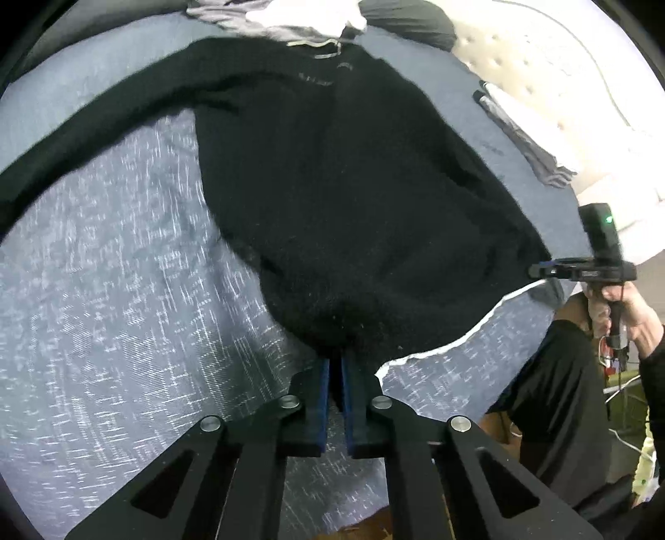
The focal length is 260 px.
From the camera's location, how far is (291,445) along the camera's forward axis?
0.063m

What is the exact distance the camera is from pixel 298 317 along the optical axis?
6.73 inches

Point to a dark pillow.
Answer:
(407, 25)

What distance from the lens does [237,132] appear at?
8.63 inches

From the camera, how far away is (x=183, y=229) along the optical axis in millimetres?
172

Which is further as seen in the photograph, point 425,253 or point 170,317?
point 425,253

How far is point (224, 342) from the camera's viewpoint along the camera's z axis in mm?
152

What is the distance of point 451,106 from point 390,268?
1.900ft

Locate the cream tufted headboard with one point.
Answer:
(540, 74)

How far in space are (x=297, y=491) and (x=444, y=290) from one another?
20.5 centimetres

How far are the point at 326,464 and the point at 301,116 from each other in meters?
0.334

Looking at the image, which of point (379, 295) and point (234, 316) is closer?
point (234, 316)

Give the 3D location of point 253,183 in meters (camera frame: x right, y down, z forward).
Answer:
(-0.070, -0.087, 0.208)

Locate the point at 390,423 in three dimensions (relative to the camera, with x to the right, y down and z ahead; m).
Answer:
(0.017, 0.043, 0.067)

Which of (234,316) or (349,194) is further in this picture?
(349,194)

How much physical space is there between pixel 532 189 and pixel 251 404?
0.716 m

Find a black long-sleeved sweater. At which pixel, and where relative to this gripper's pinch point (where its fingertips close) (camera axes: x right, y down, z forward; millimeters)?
(353, 187), offset (21, -127, 108)

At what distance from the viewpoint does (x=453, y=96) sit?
525 mm

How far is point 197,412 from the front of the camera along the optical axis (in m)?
0.128

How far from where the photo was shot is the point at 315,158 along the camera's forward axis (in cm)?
23.7
